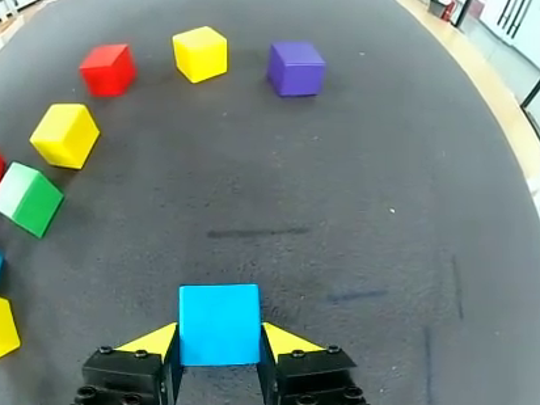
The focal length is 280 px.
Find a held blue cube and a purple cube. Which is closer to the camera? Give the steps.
Held blue cube: pixel (219, 319), depth ≈ 10.0 cm
Purple cube: pixel (296, 67), depth ≈ 15.5 cm
Comparison: 10.0 < 15.5
Answer: held blue cube
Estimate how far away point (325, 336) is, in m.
0.12
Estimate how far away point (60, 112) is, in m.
0.14
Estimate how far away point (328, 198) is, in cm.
14.7
